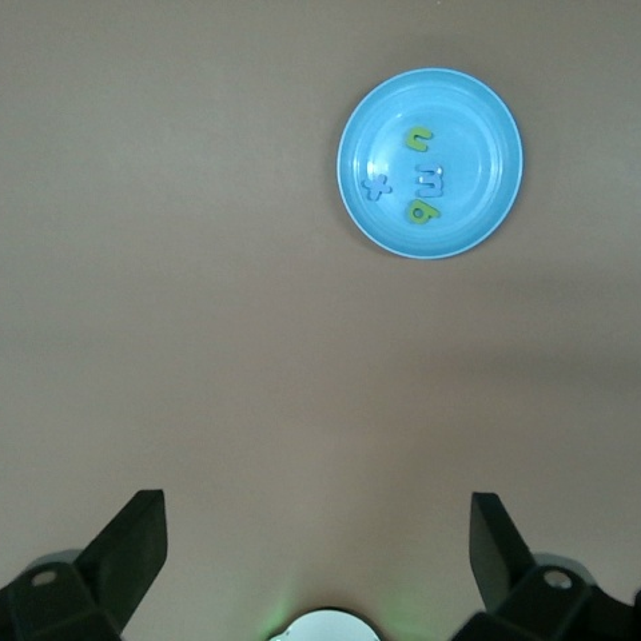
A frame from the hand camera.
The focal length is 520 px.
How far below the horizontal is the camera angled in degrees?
76°
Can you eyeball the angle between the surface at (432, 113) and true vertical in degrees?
84°
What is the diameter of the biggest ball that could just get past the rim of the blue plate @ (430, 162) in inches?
7.4 inches
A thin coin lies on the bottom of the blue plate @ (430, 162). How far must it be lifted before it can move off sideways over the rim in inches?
0.8 inches
